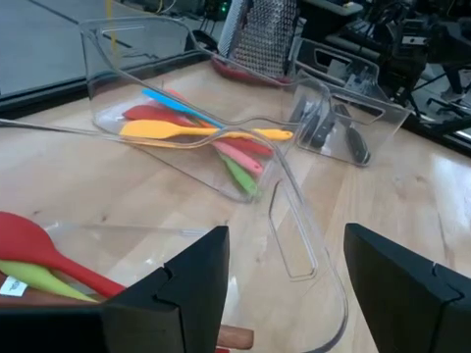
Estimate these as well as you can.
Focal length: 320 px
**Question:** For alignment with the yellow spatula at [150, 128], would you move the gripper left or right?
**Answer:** left

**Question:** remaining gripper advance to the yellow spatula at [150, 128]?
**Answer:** about 28.1 cm

